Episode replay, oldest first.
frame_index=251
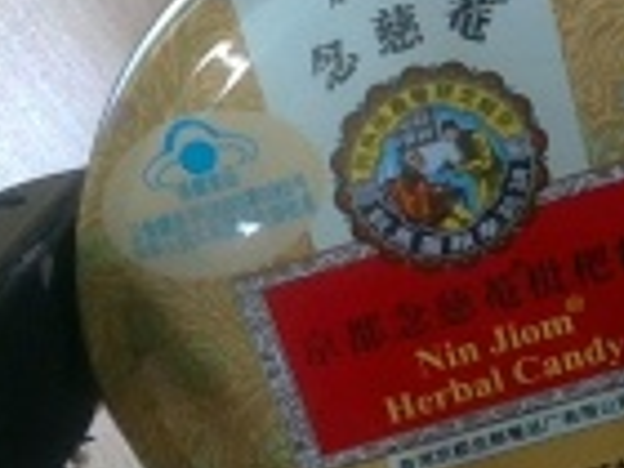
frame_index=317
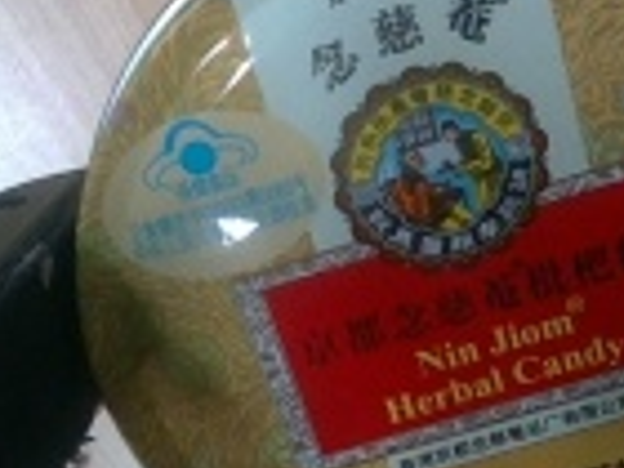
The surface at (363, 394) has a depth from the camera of 8.5 centimetres.
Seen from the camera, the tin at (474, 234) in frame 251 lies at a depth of 8.0 centimetres.
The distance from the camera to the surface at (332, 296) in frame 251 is 8.2 centimetres.
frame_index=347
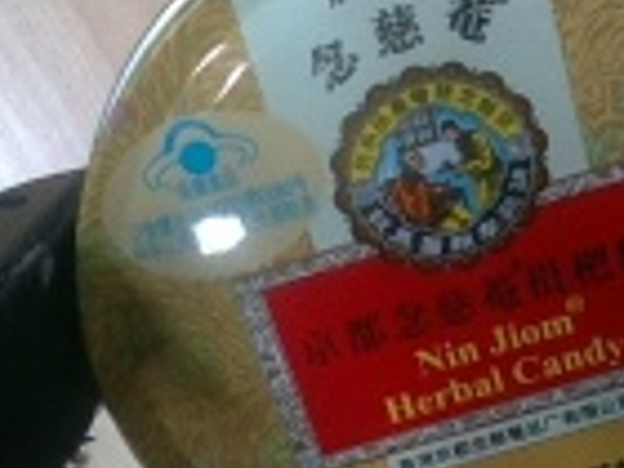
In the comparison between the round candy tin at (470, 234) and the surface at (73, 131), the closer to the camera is the round candy tin at (470, 234).
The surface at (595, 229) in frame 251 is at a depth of 8.0 centimetres.
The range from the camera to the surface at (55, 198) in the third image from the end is 9.3 centimetres.
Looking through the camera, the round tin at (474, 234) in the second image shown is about 8.0 centimetres away.
